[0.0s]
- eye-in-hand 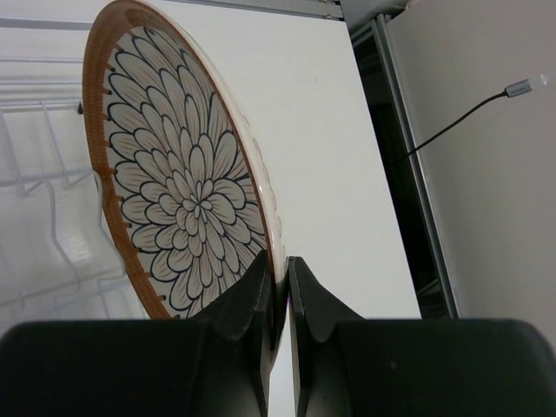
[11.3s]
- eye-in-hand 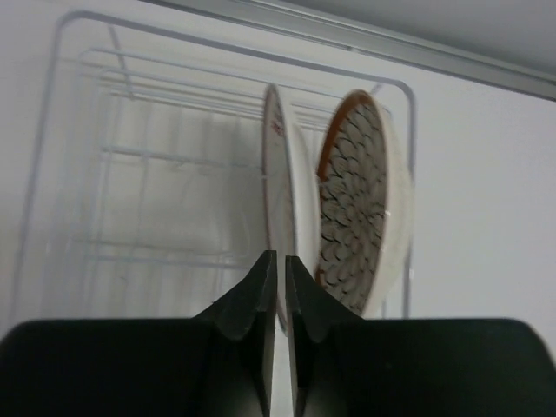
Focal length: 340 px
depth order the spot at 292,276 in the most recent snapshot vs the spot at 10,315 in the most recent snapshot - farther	The spot at 10,315 in the most recent snapshot.
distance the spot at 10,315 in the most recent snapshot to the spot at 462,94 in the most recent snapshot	59.9 cm.
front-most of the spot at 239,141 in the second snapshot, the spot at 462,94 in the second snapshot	The spot at 239,141 in the second snapshot.
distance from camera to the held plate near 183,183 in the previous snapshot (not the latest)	20.2 cm.
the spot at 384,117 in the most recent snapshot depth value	22.3 cm.
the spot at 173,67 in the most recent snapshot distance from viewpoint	38.0 cm.
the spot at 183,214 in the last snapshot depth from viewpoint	36.7 cm.
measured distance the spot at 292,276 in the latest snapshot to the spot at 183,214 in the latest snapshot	27.6 cm.
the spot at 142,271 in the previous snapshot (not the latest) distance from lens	24.7 cm.
